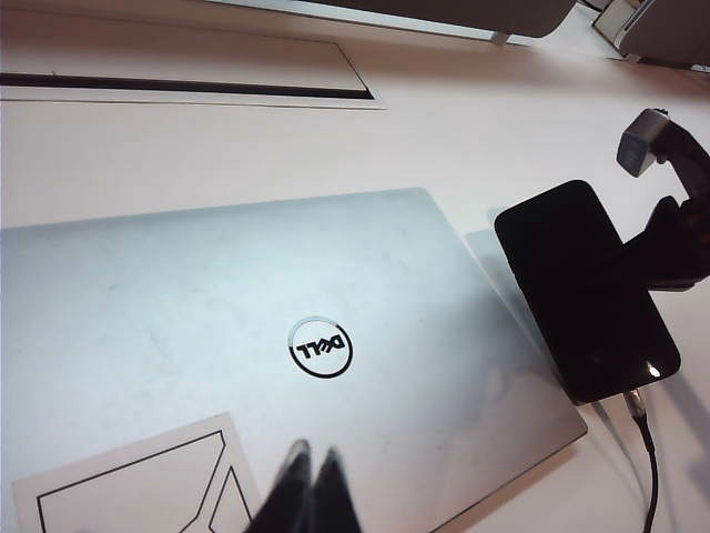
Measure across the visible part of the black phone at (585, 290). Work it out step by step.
Actual span ≈ 16.2 cm
Endpoints: (542, 193), (630, 389)
Span in pixels = √((630 − 542)² + (389 − 193)²) = 215 px
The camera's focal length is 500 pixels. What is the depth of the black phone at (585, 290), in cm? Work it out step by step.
Depth = focal length × actual span / span in pixels = 500 × 16.2 / 215 = 37.7 cm
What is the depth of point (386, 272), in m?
0.36
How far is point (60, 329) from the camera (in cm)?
24.5
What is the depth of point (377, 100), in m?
0.53
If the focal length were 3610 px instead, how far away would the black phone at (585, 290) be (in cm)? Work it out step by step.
Depth = focal length × actual span / span in pixels = 3610 × 16.2 / 215 = 272.0 cm
